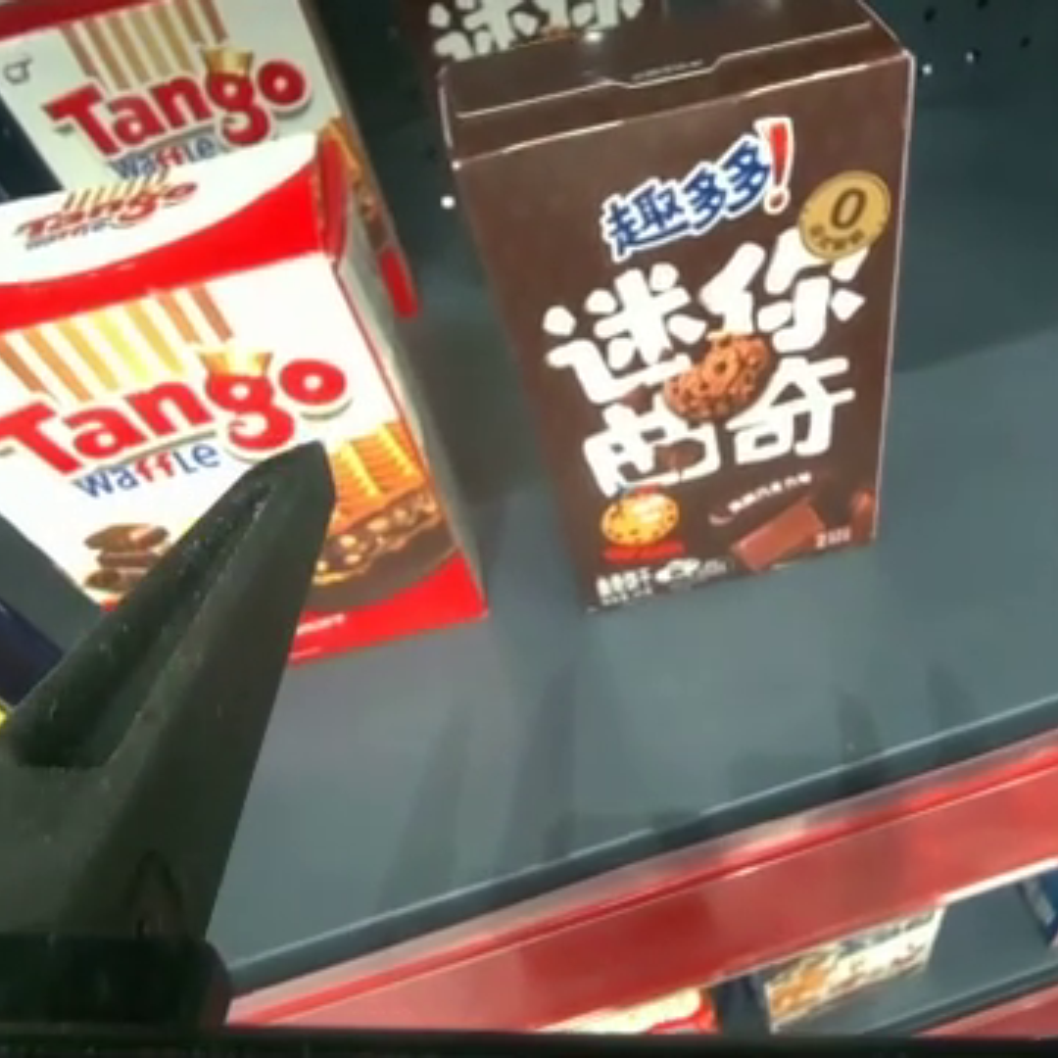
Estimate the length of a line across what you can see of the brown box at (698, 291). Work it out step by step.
Actual size: about 8.9 cm
Opposite edges: (510, 339), (903, 241)
Size in the image = sqrt((903 - 510)^2 + (339 - 241)^2) = 405 px
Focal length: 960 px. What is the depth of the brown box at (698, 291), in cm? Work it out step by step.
Depth = focal length * actual size / size in the image = 960 * 8.9 / 405 = 21.1 cm
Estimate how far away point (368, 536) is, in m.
0.257
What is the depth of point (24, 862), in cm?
7.0
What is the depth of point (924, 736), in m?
0.259
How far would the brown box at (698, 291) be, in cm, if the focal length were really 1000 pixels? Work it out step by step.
Depth = focal length * actual size / size in the image = 1000 * 8.9 / 405 = 22.0 cm
